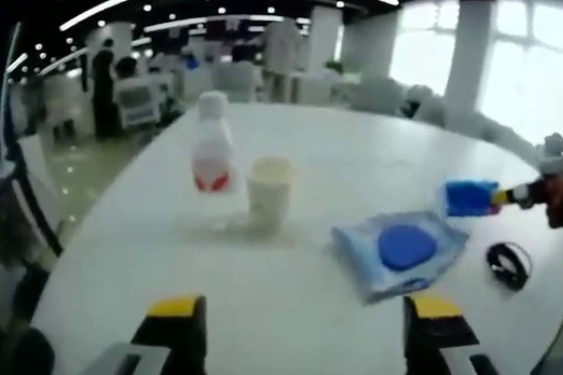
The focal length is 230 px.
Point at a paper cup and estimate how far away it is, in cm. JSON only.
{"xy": [269, 180], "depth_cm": 27.6}
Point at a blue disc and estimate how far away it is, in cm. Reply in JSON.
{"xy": [406, 247], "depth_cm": 29.1}
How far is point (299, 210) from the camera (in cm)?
35.4
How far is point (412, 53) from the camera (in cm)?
296.7
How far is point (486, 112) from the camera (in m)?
1.825
